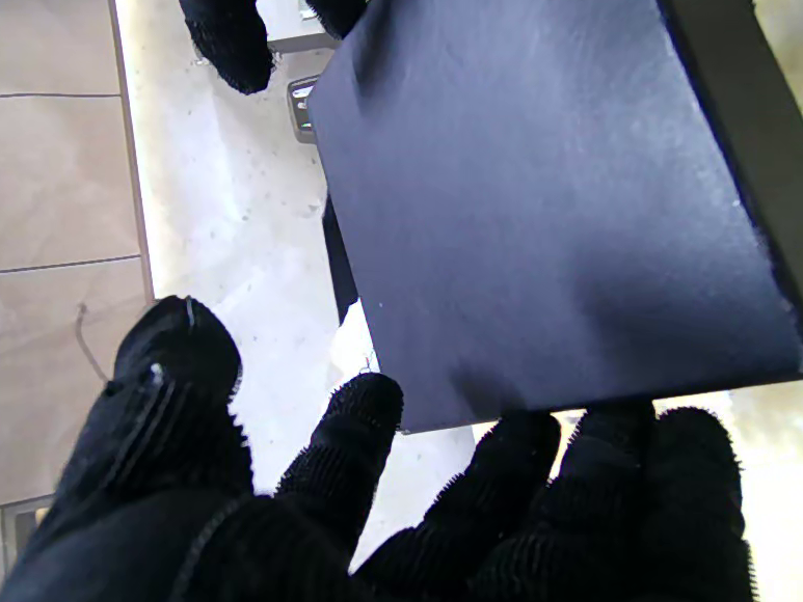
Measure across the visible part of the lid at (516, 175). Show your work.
Physical span ~ 14.3 cm
Endpoints: (339, 222), (796, 102)
Span in pixels = sqrt((796 - 339)**2 + (222 - 102)**2) = 472 px
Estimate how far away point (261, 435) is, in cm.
60.1
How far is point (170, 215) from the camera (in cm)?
65.7
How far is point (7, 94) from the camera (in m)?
0.667
